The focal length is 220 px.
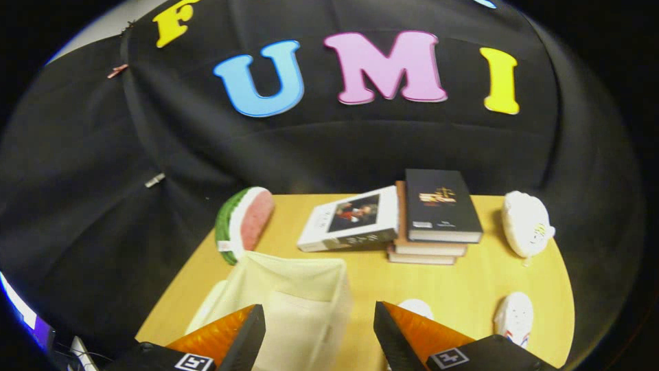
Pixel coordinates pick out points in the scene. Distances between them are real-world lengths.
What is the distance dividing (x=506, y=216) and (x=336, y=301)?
496mm

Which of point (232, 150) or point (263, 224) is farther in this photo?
point (232, 150)

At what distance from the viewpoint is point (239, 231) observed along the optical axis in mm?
548

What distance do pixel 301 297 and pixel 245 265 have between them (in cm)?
15.8

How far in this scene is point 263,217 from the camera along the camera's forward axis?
26.54 inches

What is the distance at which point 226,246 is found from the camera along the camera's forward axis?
503 mm

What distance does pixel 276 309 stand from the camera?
41.0 cm

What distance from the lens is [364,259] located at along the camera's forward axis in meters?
0.53

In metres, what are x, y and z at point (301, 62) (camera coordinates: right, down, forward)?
(-0.087, -0.490, 0.658)

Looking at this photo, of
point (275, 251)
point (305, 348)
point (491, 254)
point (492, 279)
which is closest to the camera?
point (305, 348)

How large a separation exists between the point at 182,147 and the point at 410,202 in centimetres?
98.0

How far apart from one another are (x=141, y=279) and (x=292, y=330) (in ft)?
2.73

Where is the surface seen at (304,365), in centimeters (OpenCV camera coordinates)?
(-4.2, 36.7, 27.8)

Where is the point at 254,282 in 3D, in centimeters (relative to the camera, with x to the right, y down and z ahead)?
(-15.1, 21.8, 39.1)

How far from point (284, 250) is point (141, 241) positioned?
741 millimetres

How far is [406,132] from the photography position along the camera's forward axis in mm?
747

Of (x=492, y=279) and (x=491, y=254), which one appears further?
(x=491, y=254)

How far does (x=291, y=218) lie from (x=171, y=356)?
27.76 inches

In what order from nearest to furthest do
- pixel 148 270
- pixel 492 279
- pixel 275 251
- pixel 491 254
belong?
1. pixel 492 279
2. pixel 491 254
3. pixel 275 251
4. pixel 148 270

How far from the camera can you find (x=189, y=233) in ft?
3.21

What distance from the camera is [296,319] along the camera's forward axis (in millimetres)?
381

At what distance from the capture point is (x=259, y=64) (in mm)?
671
